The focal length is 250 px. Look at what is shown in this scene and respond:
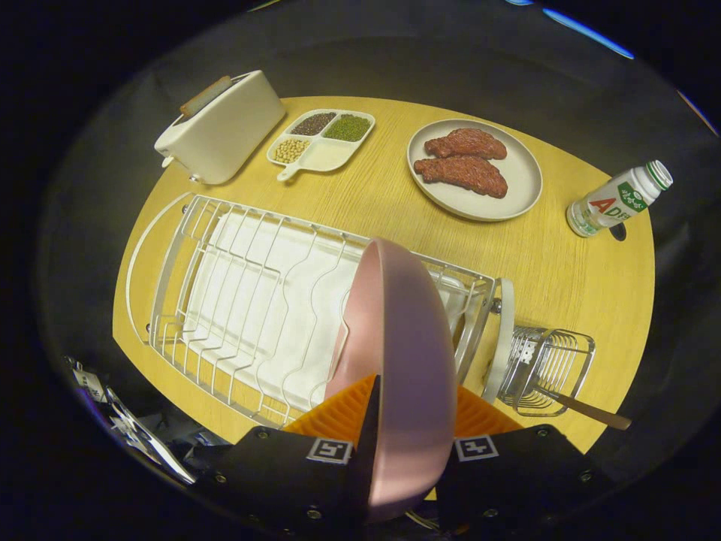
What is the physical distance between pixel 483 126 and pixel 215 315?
1.714ft

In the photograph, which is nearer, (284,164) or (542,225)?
(542,225)

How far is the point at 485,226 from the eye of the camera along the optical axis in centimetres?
28.1

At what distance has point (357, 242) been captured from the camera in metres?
0.29

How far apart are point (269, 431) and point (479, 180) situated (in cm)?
35.2

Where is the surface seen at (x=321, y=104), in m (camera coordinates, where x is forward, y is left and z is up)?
(0.389, 0.101, 0.388)

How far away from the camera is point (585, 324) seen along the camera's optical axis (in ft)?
0.73

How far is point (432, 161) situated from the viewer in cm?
29.6

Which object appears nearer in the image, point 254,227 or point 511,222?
point 511,222

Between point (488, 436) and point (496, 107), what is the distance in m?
0.53

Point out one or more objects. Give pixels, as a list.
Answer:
- white wire dish rack (247, 300)
- pink plate (397, 361)

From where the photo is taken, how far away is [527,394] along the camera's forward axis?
0.21 m

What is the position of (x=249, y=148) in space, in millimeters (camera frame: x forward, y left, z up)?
(352, 206, 243)

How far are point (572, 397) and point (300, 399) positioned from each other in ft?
1.00

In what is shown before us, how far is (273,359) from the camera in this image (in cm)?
27.8

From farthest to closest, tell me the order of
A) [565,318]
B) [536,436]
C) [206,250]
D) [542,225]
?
1. [206,250]
2. [542,225]
3. [565,318]
4. [536,436]

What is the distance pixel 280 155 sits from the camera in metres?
0.35

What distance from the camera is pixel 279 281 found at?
302 millimetres
